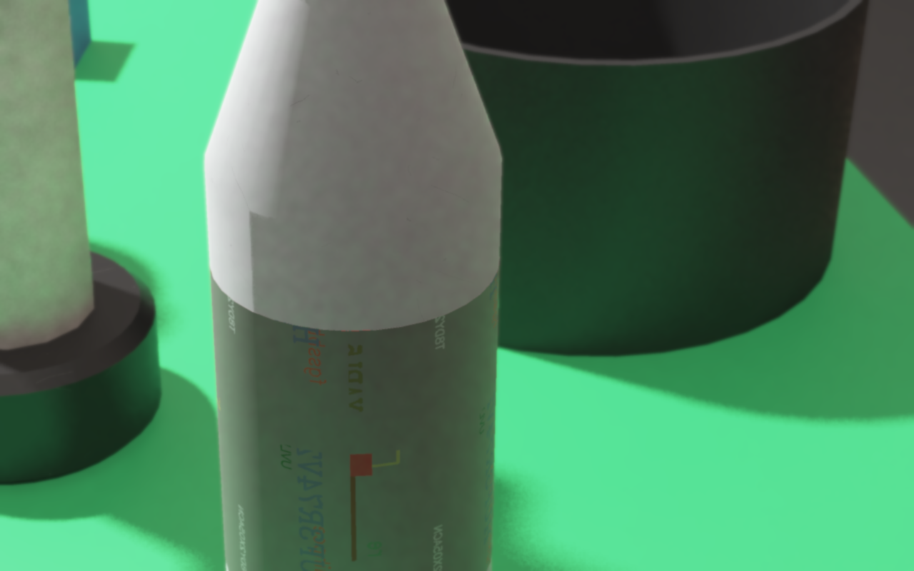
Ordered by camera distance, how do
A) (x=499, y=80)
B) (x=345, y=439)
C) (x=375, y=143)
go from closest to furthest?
(x=375, y=143) → (x=345, y=439) → (x=499, y=80)

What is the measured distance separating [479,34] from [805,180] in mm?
161

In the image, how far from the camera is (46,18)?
519 millimetres

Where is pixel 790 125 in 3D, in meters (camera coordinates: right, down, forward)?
(0.096, -0.046, 0.603)

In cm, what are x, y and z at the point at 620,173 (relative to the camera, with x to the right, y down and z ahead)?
(4.6, -3.1, 58.8)

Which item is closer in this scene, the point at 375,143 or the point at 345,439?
the point at 375,143

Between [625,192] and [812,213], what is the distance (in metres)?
0.073

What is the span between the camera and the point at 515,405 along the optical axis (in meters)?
0.597

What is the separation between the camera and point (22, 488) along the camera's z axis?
1.837ft

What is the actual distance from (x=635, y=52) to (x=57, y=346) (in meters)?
0.271

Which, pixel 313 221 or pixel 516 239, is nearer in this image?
pixel 313 221

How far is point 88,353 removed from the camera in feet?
1.814

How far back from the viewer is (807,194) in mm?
625

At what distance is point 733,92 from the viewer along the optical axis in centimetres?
58.3

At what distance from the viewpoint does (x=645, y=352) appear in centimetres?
62.1

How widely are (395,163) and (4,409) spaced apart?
0.188 m

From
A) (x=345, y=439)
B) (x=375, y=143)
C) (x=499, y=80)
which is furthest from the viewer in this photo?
(x=499, y=80)

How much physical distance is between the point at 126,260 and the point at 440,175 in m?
0.283

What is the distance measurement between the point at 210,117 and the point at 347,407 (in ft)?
1.167

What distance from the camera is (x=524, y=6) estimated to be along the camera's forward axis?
0.737m

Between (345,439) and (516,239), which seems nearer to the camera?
(345,439)

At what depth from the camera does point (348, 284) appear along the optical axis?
1.330 feet

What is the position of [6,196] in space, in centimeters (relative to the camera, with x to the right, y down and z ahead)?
(-11.4, -2.3, 53.3)
